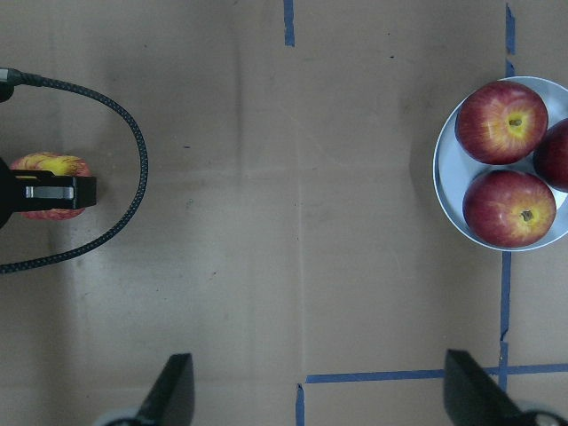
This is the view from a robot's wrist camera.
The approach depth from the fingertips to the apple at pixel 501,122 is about 22.1 cm.
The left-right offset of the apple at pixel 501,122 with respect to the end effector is 17.8 cm right.
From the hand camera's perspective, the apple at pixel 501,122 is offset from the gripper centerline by 11.8 cm up.
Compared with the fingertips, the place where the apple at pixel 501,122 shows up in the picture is higher.
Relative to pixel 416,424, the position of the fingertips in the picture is higher.
